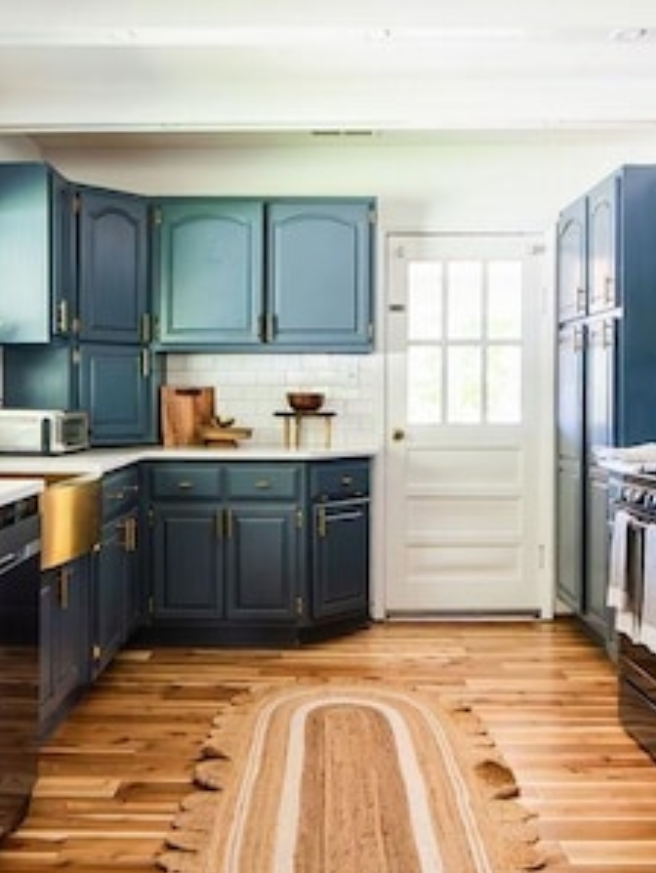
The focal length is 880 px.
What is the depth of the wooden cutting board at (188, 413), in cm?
460.9
